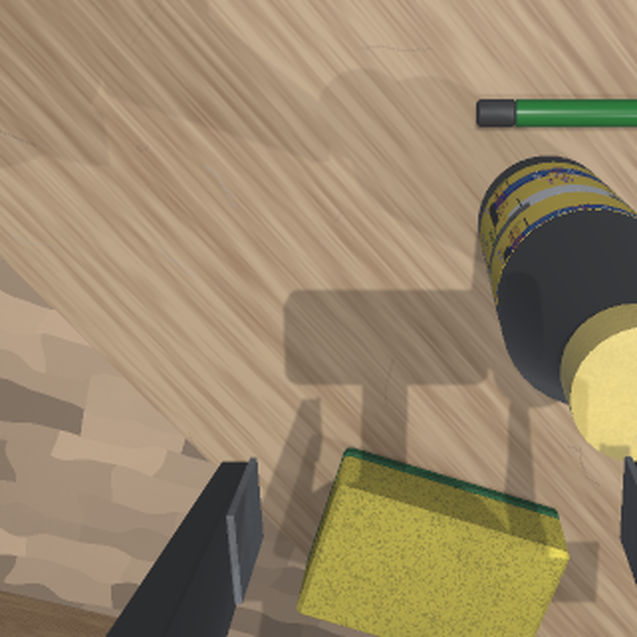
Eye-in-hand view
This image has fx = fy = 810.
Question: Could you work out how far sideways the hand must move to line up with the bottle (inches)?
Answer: right 1.3 inches

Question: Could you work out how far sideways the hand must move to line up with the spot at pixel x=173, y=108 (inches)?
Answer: left 3.8 inches

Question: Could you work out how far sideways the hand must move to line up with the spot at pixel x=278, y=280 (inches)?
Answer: left 2.4 inches

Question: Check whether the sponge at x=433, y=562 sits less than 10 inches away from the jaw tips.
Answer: yes

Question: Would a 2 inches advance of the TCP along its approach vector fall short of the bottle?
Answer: no

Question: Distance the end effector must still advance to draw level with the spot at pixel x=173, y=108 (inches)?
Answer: 6.4 inches

